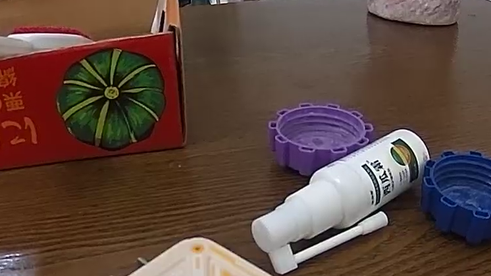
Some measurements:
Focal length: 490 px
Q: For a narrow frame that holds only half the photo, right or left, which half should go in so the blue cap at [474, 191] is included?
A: right
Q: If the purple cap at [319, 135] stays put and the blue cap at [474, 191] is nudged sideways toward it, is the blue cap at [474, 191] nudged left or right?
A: left
